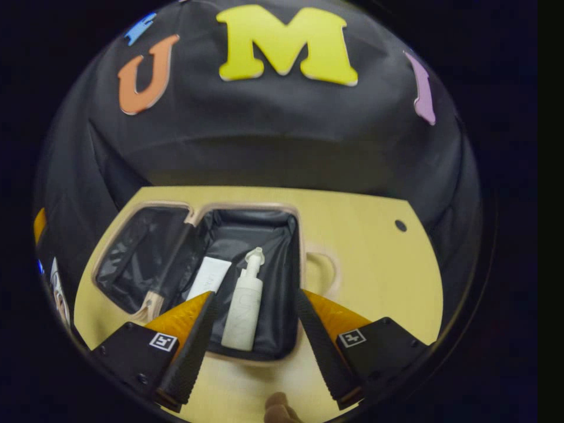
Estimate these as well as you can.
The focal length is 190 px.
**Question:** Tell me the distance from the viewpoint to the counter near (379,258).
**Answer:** around 16.3 inches

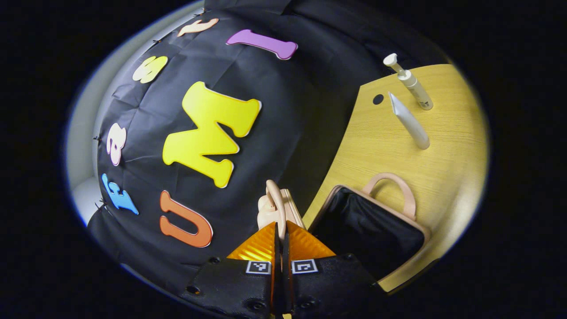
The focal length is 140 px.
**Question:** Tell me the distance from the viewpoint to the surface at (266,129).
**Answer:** around 16.2 inches

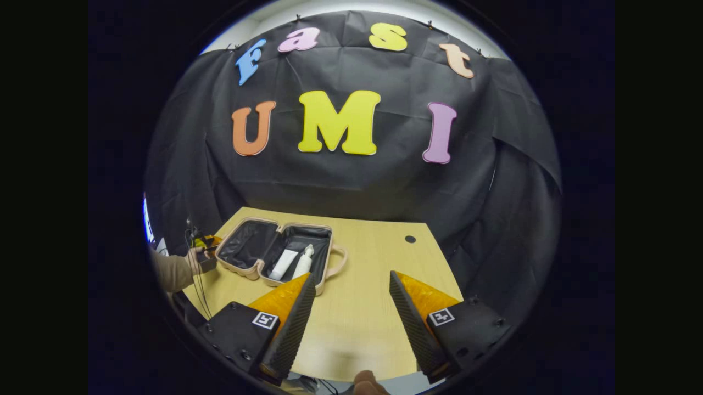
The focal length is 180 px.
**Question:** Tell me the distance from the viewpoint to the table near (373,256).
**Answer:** around 28.5 inches

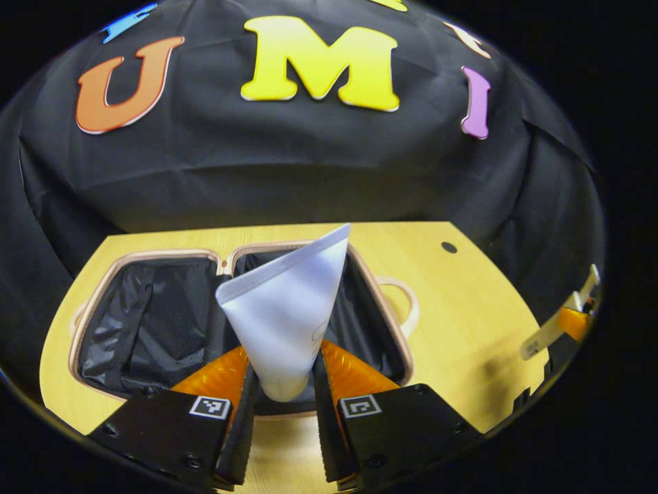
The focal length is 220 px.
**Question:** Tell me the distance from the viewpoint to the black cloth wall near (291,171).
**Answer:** around 16.2 inches

